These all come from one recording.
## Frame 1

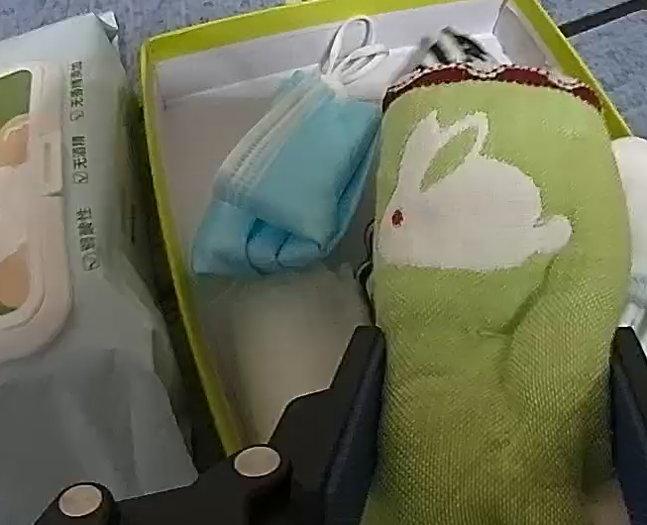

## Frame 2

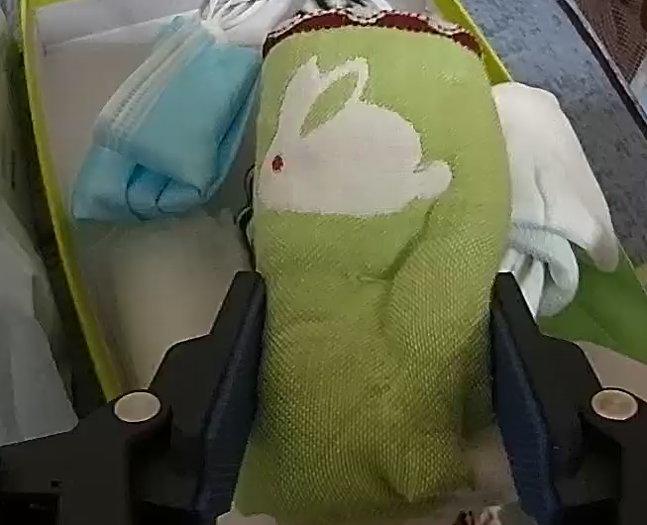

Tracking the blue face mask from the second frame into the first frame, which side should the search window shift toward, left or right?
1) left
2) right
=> 2)
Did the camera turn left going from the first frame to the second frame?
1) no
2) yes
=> 1)
